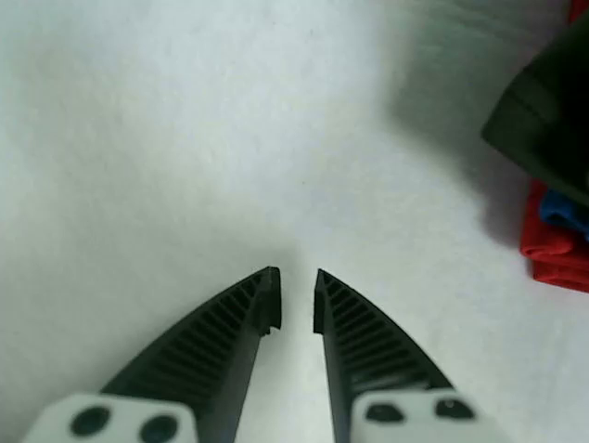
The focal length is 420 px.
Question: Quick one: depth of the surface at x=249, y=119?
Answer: 13.8cm

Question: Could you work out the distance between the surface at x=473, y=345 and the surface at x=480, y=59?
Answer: 9.6cm

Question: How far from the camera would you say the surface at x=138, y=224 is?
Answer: 13.4cm

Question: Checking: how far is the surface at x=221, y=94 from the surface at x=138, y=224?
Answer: 5.0cm

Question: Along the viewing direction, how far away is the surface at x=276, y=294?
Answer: 12.7cm

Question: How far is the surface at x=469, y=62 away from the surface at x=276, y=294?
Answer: 10.1cm

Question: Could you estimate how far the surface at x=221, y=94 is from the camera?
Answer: 13.9cm

